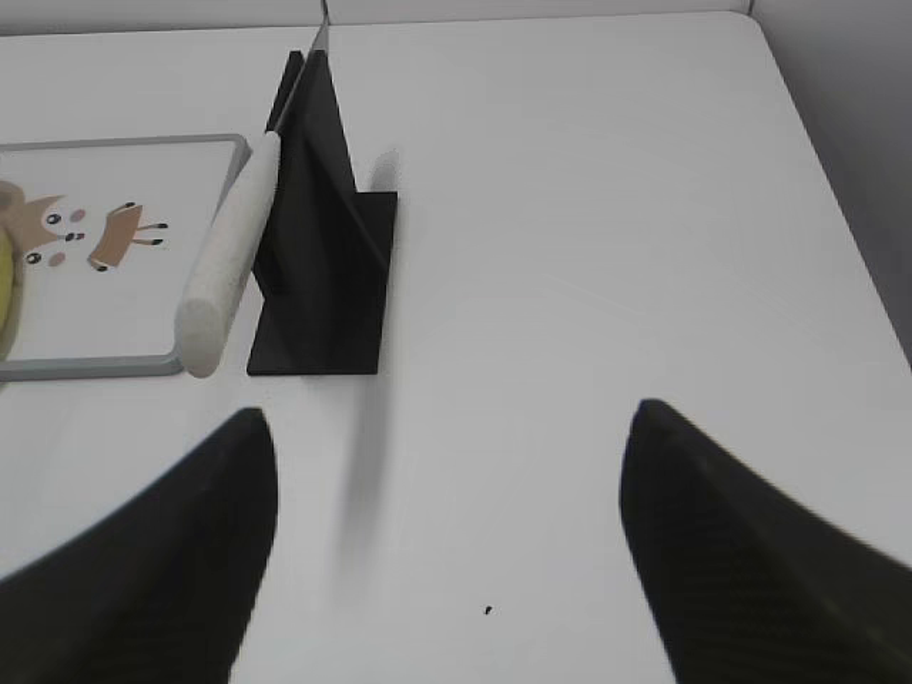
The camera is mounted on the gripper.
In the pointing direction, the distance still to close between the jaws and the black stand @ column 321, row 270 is 27.7cm.
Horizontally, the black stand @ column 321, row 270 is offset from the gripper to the left.
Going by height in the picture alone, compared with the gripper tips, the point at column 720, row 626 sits lower.
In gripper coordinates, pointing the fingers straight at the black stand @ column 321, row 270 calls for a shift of 7.0cm to the left and 6.8cm down.
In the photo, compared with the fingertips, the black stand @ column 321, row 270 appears higher.
